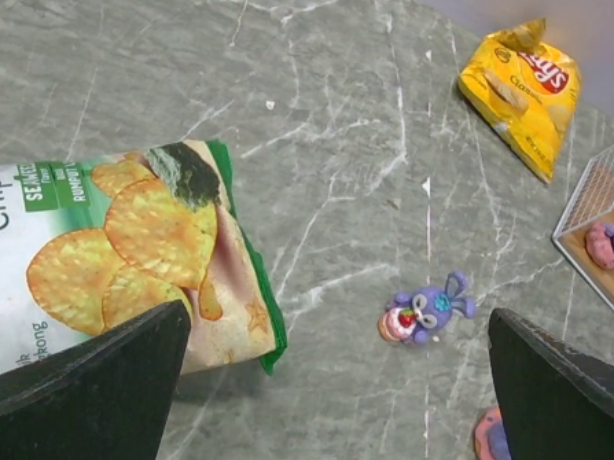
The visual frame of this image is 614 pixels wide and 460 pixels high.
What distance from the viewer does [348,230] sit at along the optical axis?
475 mm

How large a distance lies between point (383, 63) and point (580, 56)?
335mm

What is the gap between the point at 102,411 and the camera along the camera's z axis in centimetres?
10.4

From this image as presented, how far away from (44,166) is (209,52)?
0.766 ft

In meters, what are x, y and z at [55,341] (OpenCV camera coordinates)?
(-0.117, 0.052, 0.260)

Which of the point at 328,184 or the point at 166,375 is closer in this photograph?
the point at 166,375

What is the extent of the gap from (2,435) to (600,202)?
71.4 cm

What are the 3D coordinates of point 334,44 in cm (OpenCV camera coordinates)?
(3.0, -19.6, 57.5)

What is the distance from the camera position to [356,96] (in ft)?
1.82

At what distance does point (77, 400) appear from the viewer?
9.5 centimetres

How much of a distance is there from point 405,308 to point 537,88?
1.339ft

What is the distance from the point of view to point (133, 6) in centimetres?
47.7

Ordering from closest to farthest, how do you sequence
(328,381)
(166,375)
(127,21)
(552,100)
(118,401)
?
(118,401)
(166,375)
(328,381)
(127,21)
(552,100)

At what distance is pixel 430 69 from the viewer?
0.63 meters

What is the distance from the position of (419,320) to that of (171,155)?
226 millimetres

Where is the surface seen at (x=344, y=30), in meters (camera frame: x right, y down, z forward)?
(0.041, -0.217, 0.592)

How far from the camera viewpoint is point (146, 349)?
125mm

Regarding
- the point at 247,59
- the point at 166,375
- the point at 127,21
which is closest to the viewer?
the point at 166,375

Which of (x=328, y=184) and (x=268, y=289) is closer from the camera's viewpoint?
(x=268, y=289)

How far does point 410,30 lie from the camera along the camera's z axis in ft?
2.13

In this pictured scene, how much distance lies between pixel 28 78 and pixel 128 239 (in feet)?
0.63

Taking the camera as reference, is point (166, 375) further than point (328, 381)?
No

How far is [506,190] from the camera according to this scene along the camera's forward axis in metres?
0.60
